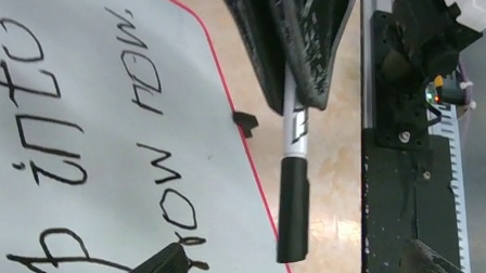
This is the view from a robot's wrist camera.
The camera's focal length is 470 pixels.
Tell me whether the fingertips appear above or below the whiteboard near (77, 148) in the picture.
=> The fingertips appear below the whiteboard near (77, 148) in the picture.
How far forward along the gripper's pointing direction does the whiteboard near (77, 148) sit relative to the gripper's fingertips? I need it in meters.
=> 0.126 meters more.
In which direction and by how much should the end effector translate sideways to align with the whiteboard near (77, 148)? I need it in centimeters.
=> 13.5 centimeters to the left or so.
